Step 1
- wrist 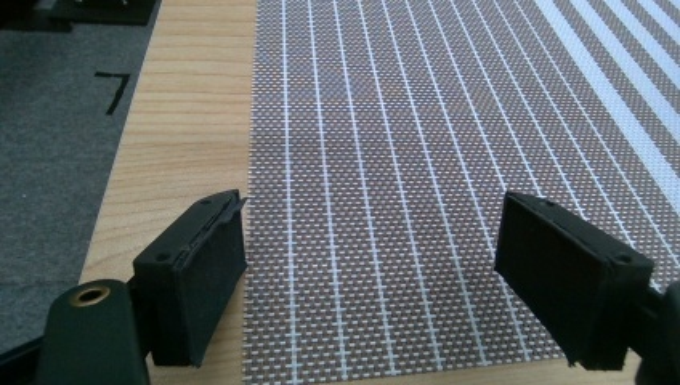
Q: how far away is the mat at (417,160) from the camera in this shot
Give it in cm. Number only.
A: 12.7
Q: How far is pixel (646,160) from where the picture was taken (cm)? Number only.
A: 13.8
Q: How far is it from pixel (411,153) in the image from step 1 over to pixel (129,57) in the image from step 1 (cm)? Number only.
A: 121.0
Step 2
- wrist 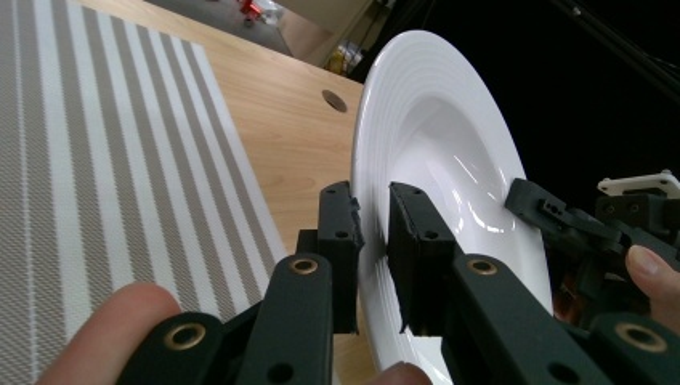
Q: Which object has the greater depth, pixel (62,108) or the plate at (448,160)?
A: pixel (62,108)
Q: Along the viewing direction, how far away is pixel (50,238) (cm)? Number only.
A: 19.2
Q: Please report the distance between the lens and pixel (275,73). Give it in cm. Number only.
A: 47.7
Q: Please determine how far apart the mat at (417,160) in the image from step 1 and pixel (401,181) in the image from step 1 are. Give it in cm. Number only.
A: 1.2
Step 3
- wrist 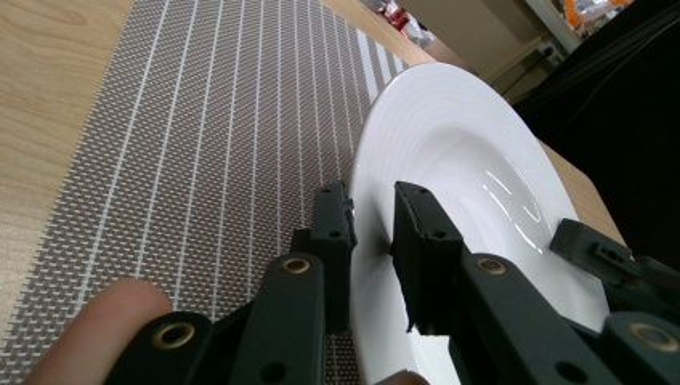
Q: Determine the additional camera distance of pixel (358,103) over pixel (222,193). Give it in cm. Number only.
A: 10.0
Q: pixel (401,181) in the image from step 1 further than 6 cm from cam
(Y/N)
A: Y
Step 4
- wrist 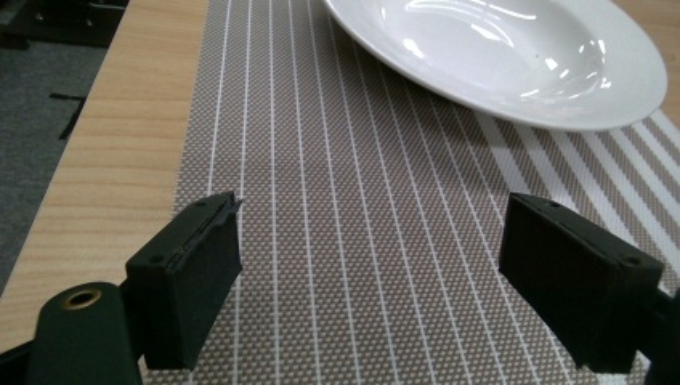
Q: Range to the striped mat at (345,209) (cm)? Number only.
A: 14.7
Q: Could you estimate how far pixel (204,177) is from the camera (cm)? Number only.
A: 14.3
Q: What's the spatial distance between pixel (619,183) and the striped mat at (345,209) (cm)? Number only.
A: 15.6
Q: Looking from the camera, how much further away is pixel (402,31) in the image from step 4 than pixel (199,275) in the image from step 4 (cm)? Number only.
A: 15.5
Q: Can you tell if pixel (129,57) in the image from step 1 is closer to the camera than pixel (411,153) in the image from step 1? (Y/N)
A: N
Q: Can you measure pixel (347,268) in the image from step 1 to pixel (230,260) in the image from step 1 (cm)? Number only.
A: 3.7
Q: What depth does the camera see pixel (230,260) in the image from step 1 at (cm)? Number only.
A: 8.0
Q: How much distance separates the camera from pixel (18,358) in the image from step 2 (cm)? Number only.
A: 15.6
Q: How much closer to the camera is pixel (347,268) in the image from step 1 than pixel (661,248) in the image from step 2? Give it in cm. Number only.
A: 11.8
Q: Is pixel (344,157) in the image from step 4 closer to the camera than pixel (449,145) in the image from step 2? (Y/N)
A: Y
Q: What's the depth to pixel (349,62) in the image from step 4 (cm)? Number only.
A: 20.5
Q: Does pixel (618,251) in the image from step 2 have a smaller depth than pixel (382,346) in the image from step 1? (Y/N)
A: N
